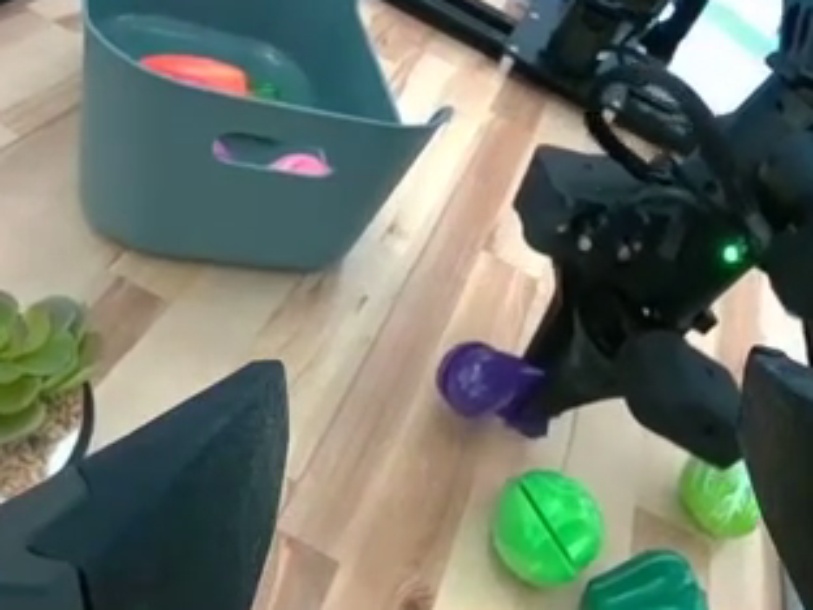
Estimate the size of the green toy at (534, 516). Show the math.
Actual size ≈ 4.8 cm
Opposite edges: (505, 487), (584, 566)
Size in pixels = sqrt((584 - 505)^2 + (566 - 487)^2) = 112 px
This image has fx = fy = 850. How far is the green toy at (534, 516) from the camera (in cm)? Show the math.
Distance from the camera = focal length * actual size / size in pixels = 850 * 4.8 / 112 = 36.4 cm
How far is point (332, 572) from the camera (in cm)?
35.5
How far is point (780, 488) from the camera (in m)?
0.094
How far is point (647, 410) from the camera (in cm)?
33.7
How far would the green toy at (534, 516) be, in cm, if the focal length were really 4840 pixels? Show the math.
Distance from the camera = focal length * actual size / size in pixels = 4840 * 4.8 / 112 = 207.4 cm
